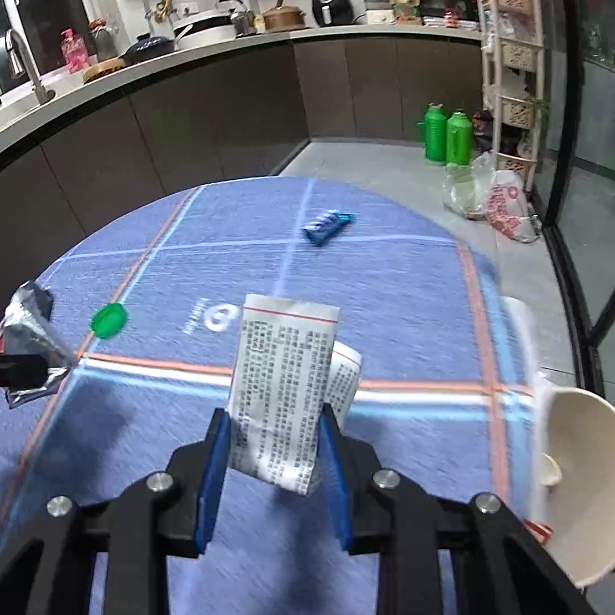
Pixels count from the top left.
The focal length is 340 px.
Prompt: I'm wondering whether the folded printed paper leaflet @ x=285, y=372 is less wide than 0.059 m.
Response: Yes

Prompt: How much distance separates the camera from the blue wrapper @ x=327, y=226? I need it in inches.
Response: 11.8 in

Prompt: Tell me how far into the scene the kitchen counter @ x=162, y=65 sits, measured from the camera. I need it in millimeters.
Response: 843 mm

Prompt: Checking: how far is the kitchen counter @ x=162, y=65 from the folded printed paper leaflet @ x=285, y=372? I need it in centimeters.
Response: 122.9 cm

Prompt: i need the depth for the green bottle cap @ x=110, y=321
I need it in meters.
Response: 0.281 m

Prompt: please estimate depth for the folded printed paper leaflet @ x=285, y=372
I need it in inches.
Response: 4.5 in

